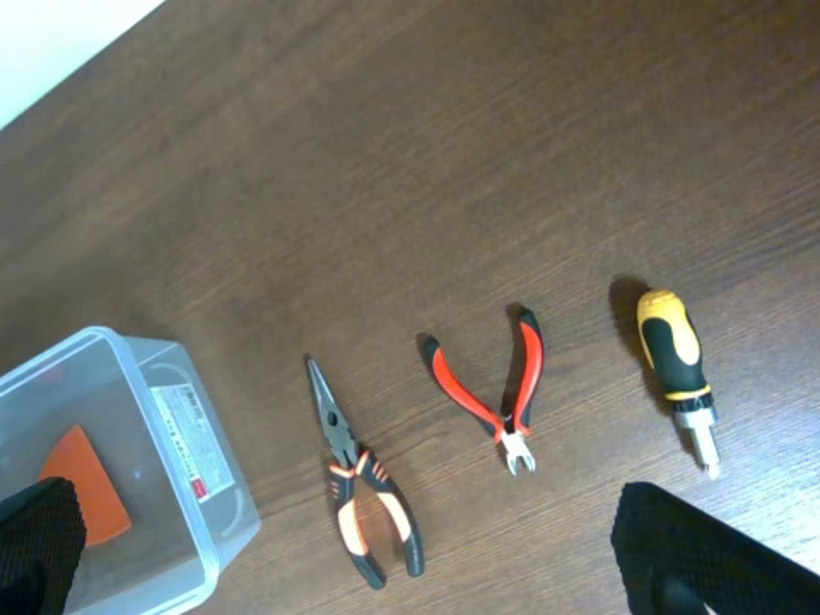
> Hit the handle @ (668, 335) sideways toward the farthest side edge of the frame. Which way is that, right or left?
left
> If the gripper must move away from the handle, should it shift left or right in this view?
left
